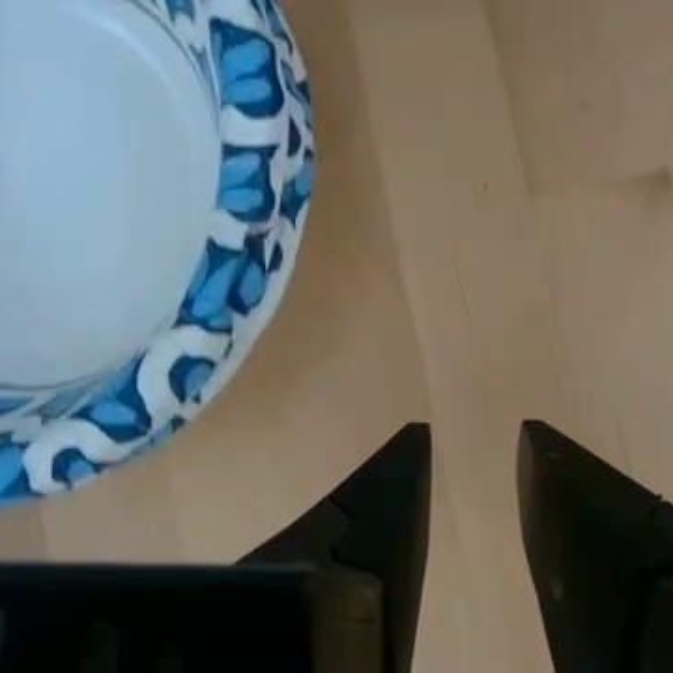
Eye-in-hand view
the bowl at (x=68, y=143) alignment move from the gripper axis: left by 12.8 cm / up by 5.0 cm
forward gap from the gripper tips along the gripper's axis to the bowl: 11.3 cm
